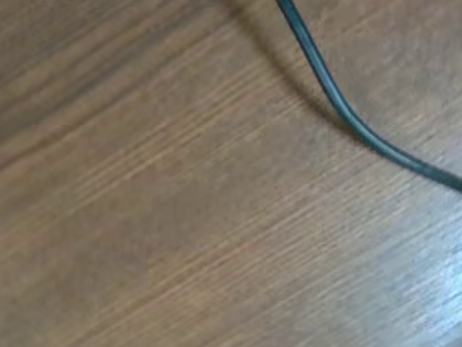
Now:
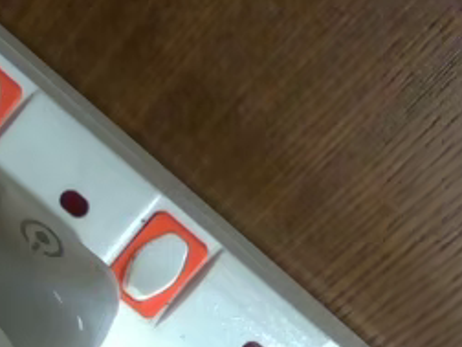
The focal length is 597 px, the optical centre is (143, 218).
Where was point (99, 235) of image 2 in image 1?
out of view
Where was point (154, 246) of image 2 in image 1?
out of view
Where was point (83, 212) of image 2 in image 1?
out of view
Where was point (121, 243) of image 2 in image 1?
out of view
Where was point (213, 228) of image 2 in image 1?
out of view
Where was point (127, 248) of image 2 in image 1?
out of view
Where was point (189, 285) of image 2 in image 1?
out of view
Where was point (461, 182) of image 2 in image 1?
out of view
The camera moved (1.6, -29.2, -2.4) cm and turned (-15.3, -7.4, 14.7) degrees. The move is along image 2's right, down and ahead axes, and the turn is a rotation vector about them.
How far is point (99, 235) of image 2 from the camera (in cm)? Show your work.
In image 1: out of view, so can't triangulate
Depth by eye: about 13.8 cm
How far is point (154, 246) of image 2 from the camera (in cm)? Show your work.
In image 1: out of view, so can't triangulate
Depth by eye: about 13.9 cm
